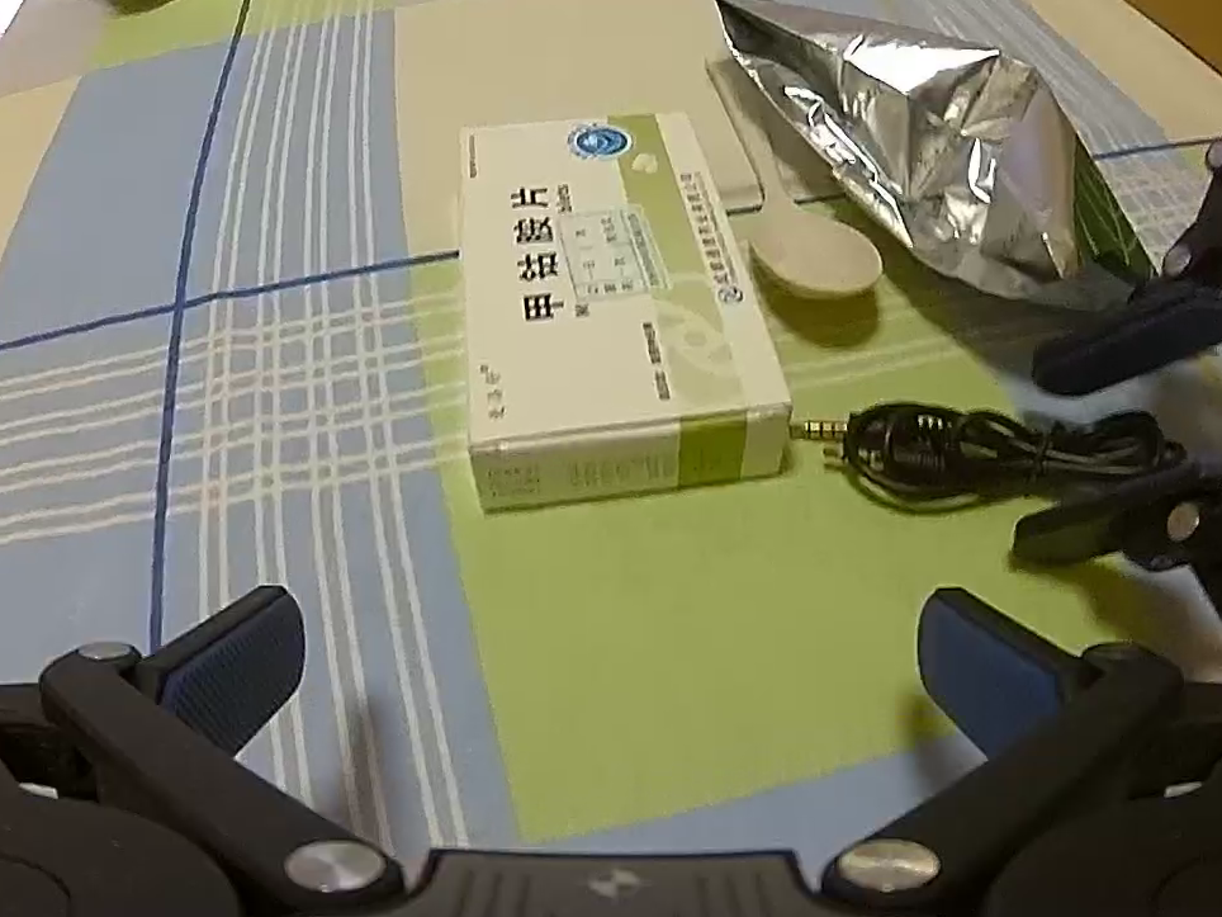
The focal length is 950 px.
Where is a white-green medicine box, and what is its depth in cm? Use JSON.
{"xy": [620, 345], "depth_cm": 21.4}
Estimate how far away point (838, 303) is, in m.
0.26
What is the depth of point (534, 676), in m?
0.18
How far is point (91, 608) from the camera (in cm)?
19.3
